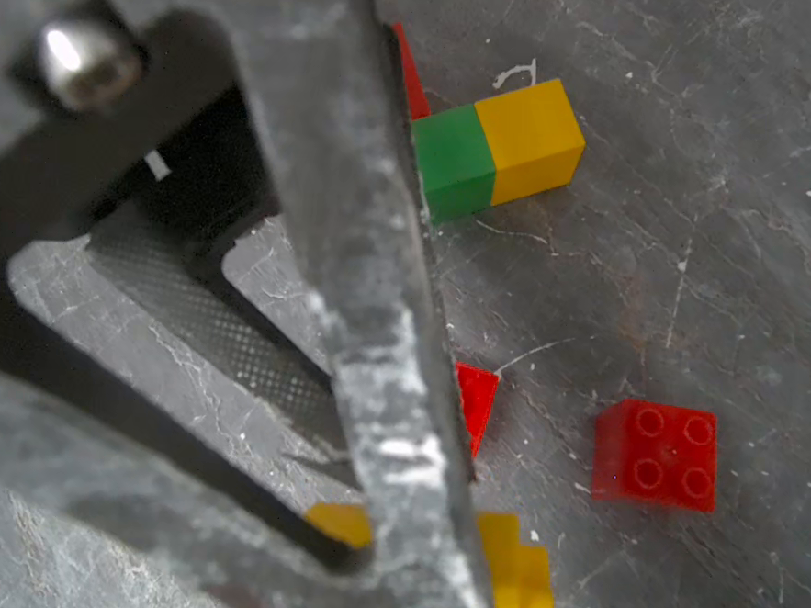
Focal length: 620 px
Left/right direction to push the yellow brick at x=530, y=121 to the small red brick at x=653, y=443: right.
In this shot, the vertical image direction of the yellow brick at x=530, y=121 with respect to the small red brick at x=653, y=443 is up.
